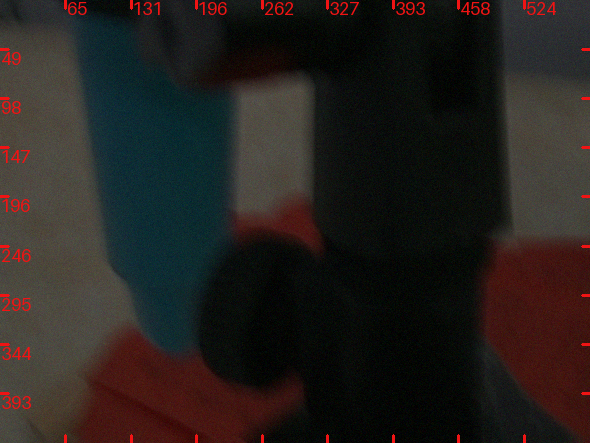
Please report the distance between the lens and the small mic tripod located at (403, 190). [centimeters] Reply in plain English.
Seen from the camera, the small mic tripod located at (403, 190) lies at a depth of 8.4 centimetres.

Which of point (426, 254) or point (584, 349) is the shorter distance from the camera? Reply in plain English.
In this photo, of point (426, 254) and point (584, 349), the one closer to the camera is point (426, 254).

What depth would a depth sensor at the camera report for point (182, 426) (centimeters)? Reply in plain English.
The camera's distance to point (182, 426) comes out to 40.6 centimetres.

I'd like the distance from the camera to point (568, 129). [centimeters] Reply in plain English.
Looking through the camera, point (568, 129) is about 60.1 centimetres away.

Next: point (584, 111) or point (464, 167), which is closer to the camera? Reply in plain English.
Point (584, 111) and point (464, 167) differ in depth, and the closer of them is point (464, 167).

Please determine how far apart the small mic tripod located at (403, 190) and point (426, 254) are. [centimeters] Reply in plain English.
The straight-line distance between the small mic tripod located at (403, 190) and point (426, 254) is 0.8 centimetres.

